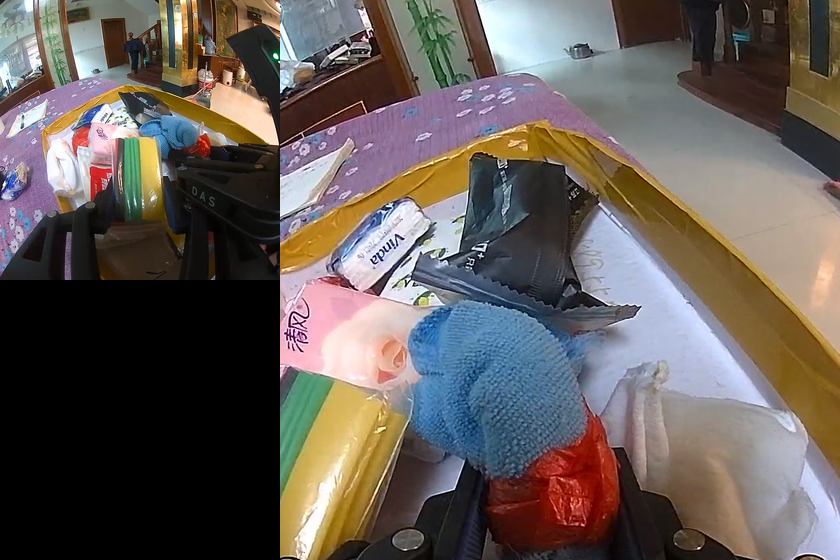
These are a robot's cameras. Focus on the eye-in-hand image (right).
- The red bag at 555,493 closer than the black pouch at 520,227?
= yes
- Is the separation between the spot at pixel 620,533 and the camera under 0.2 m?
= yes
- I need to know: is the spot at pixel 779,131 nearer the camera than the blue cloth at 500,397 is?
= no
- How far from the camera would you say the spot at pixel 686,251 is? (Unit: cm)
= 16.1
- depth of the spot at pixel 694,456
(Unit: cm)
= 9.5
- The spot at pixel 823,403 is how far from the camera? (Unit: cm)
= 9.7
